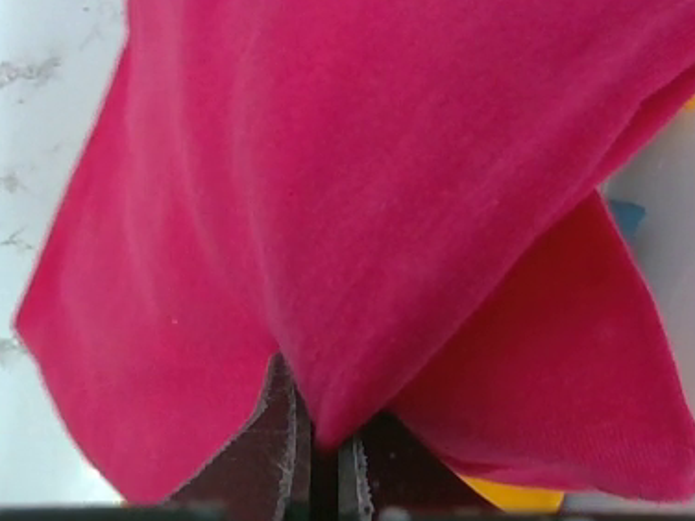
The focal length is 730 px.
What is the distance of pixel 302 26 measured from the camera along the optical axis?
5.14 inches

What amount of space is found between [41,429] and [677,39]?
377mm

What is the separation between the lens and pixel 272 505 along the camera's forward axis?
76 millimetres

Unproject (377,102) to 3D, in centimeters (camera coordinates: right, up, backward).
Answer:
(0.5, 2.6, -11.8)

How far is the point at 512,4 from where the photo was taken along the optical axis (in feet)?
0.371

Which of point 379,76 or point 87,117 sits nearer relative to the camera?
point 379,76

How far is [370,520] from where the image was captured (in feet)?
0.229

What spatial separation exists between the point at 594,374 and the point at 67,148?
1.053 feet

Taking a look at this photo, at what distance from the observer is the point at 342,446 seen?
0.320ft

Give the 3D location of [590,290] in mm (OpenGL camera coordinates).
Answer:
(41, -5, -123)

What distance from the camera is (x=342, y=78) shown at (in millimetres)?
123

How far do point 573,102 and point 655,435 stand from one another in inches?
2.26

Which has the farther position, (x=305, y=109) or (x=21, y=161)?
(x=21, y=161)

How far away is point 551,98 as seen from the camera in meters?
0.107

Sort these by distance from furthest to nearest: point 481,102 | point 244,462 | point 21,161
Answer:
point 21,161
point 481,102
point 244,462

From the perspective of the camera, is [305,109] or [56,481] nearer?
[305,109]

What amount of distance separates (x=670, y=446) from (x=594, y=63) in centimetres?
6.4

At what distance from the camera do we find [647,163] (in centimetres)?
49.6

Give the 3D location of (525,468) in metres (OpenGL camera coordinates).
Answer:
(0.031, -0.037, -0.127)

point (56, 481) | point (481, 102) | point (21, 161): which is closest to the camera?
point (481, 102)

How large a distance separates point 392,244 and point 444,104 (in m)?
0.024

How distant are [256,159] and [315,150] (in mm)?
13

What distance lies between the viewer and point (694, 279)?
439 millimetres
